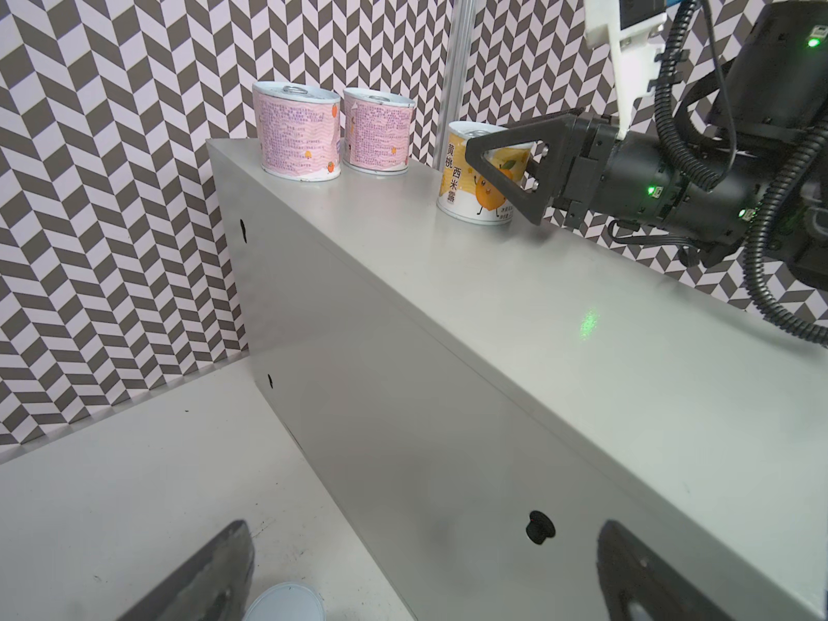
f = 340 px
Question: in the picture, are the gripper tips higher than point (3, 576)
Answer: yes

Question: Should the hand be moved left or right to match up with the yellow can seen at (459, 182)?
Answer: right

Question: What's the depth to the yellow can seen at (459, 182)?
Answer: 28.7 cm

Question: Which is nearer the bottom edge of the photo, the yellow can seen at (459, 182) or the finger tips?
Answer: the finger tips

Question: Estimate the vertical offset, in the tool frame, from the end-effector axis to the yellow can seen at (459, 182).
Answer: up by 6.8 cm

